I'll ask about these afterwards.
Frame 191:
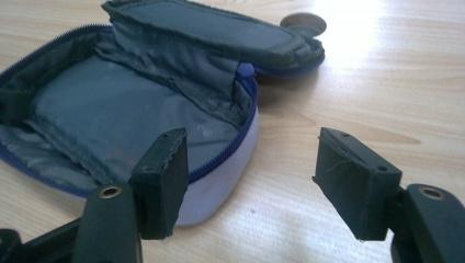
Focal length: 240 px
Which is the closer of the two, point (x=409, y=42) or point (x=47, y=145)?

point (x=47, y=145)

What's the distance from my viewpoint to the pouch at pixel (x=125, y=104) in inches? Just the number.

8.0

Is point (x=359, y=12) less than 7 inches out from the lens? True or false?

False.

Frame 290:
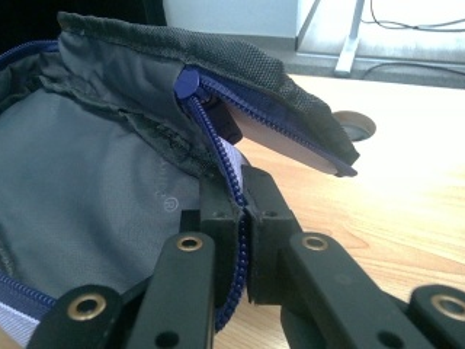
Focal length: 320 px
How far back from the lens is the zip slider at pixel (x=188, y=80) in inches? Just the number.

4.5

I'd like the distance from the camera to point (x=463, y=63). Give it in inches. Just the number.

61.0

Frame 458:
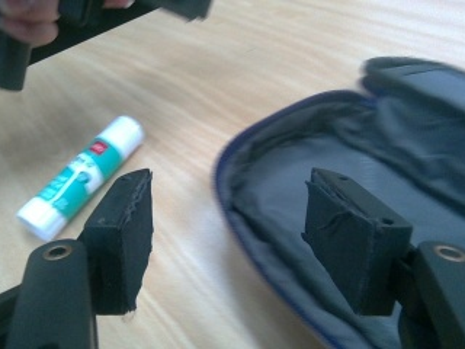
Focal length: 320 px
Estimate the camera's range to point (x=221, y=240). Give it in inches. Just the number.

7.1

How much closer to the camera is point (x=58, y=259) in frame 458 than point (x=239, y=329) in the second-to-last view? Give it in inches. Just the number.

5.4

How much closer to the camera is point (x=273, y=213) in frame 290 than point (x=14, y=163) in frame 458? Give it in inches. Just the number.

5.9

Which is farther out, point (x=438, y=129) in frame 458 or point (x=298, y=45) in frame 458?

point (x=298, y=45) in frame 458

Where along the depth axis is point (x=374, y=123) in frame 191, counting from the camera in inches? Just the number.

7.1

